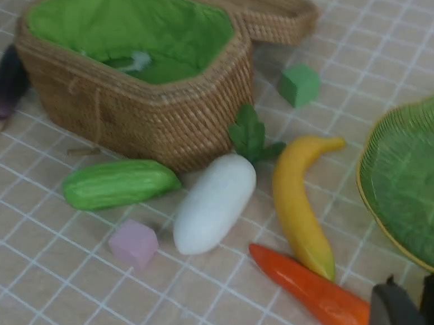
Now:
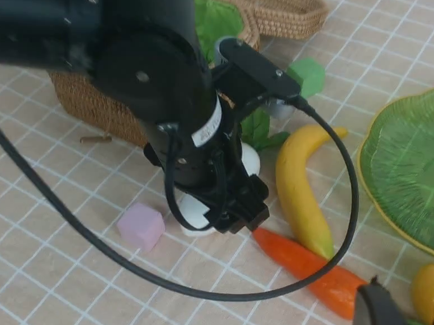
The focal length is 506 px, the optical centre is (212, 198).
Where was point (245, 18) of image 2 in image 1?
[235, 23]
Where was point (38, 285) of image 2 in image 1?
[26, 306]
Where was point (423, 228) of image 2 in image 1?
[427, 246]
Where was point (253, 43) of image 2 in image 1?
[245, 50]
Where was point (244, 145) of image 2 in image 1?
[239, 157]
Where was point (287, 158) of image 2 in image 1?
[283, 170]
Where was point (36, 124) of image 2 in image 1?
[21, 135]
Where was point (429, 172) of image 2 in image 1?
[430, 185]
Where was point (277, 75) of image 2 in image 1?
moved
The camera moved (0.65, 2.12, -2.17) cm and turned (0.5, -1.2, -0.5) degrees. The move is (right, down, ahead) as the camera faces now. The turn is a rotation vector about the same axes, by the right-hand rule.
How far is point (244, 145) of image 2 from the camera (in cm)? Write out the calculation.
Match in image 1: (239, 157)
Lens distortion: small
With the camera's turn undone = (239, 157) rotated by (-0.5, 1.2, 0.5) degrees = (250, 162)
Parallax in y = 162 - 145 = 17 px
Pixels from centre = 162 - 198 = -36 px
Depth = (focal length * move down - pixels from centre * move ahead) / parallax = (506 * 2.12 - (-36) * (-2.17)) / 17 = (1072.72 - 78.12) / 17 = 994.6 / 17 = 58.5 cm
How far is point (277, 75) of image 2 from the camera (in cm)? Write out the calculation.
Match in image 1: it moved, so can't triangulate
Depth by eye ~ 39.0 cm
